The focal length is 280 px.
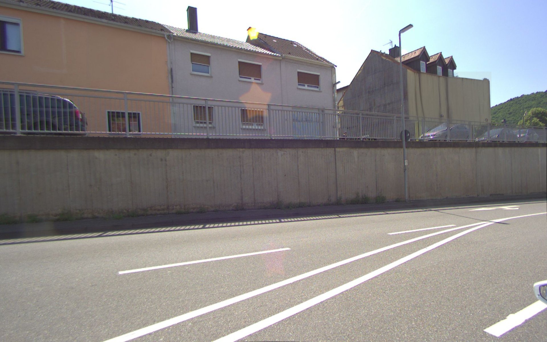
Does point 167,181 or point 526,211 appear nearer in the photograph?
point 167,181

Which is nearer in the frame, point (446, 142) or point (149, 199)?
point (149, 199)

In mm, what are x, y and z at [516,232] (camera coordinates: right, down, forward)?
(6170, 1460, 7167)

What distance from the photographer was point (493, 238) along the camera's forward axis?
648 centimetres

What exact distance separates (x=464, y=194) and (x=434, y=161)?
3.74m

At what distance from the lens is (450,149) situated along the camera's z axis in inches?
666

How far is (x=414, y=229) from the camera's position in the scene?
23.6ft

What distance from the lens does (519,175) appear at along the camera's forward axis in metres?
21.8

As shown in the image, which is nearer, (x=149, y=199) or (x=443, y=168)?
(x=149, y=199)

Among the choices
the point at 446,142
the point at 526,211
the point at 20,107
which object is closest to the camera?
the point at 20,107

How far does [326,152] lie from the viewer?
12.1 metres

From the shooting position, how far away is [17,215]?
23.1 feet

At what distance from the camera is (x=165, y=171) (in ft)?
28.8

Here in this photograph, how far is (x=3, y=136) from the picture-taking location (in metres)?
6.82

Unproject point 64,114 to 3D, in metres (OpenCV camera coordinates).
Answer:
(-6.29, -1.66, 8.35)

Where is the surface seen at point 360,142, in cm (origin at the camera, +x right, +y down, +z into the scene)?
(393, -137, 1295)

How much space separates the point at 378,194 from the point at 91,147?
38.6 feet

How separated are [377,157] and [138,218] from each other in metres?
10.8

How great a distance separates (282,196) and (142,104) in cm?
951

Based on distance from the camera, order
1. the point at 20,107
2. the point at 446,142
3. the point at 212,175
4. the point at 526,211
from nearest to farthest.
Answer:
the point at 20,107 < the point at 212,175 < the point at 526,211 < the point at 446,142

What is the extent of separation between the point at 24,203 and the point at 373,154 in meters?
13.0

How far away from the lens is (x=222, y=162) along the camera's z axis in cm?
970

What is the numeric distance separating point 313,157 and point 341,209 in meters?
2.36
